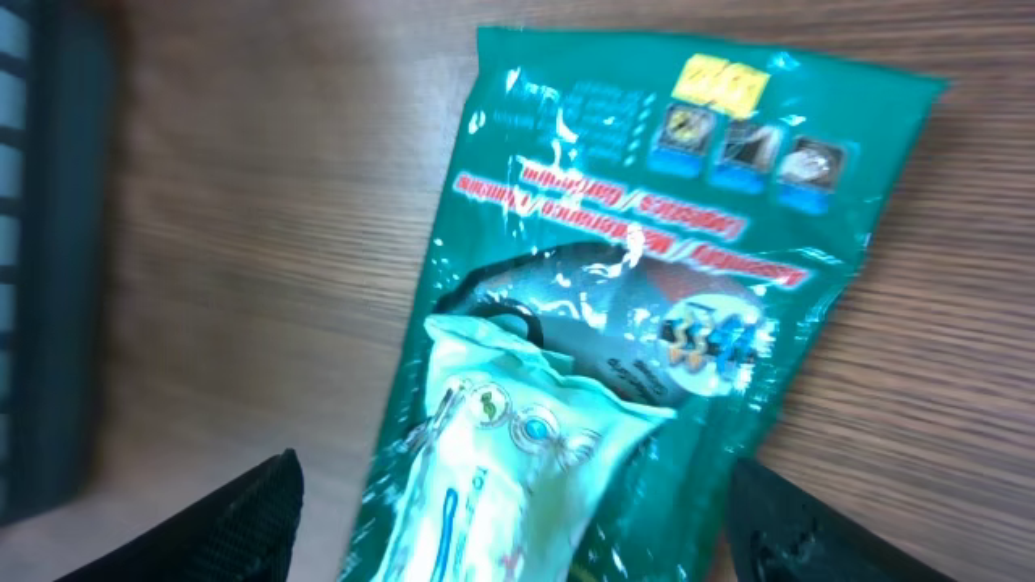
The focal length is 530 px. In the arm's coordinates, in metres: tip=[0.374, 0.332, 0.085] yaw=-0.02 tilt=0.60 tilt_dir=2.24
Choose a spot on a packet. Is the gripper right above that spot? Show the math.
Packet: at (676, 164)
Where the gripper would land: (597, 416)
Error right in the picture ≈ 0.021 m
Error up in the picture ≈ 0.073 m
Picture right, in the arm's axes = (cos(yaw), sin(yaw)) = (cos(-0.02), sin(-0.02)) = (1.000, -0.020)
Picture up, in the arm's axes = (-sin(yaw), cos(yaw)) = (0.020, 1.000)
Move = error right × picture right + error up × picture up = 0.021 × (1.000, -0.020) + 0.073 × (0.020, 1.000) = (0.022, 0.073) m
Goal = tip + move = (0.374, 0.332) + (0.022, 0.073) = (0.396, 0.405) m
Distance to move = √(0.022² + 0.073²) = 0.076 m
Lined up (within 0.02 m)? 0.076 ≥ 0.02, so no
